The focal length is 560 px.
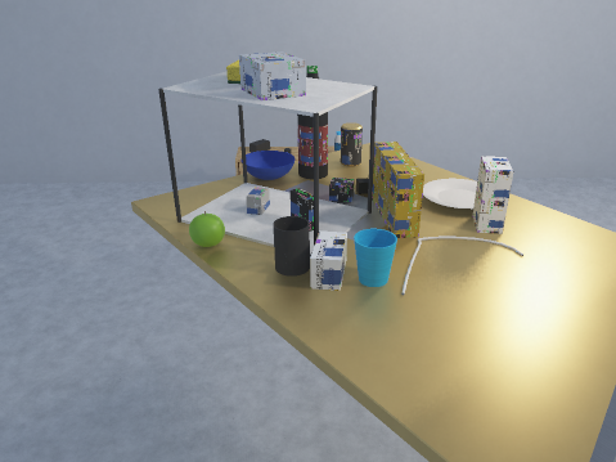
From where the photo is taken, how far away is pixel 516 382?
0.852m

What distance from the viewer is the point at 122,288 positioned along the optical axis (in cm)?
277.4

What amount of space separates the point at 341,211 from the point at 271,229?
0.651 ft

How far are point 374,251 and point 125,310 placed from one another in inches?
72.80

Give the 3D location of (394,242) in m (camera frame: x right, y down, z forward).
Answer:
(0.173, 0.023, 1.105)

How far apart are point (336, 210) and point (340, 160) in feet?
1.335

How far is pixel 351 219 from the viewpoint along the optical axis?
1382 millimetres

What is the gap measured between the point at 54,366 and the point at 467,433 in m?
1.960

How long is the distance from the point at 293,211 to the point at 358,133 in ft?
1.538

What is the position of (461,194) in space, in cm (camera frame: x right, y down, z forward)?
(42.6, -10.1, 152.7)

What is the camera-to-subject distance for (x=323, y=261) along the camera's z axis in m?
1.079

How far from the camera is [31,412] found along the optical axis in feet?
6.688

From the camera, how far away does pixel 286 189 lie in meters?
1.576

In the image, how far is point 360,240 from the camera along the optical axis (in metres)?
1.129

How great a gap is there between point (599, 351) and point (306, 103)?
2.373ft

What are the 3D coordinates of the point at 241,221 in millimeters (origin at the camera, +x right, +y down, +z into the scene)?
(-162, -22, 1374)

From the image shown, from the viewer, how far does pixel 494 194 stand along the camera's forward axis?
1278 millimetres

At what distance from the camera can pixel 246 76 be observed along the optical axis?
3.967 ft
